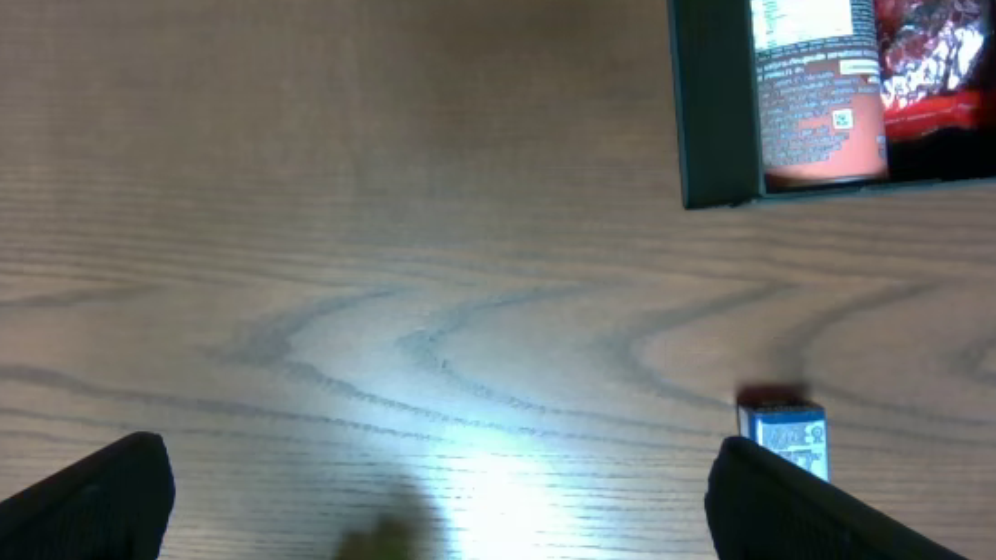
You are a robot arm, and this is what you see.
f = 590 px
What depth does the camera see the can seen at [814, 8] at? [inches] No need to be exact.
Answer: 10
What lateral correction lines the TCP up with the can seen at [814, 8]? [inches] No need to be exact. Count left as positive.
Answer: -7
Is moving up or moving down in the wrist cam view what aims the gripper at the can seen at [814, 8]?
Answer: up
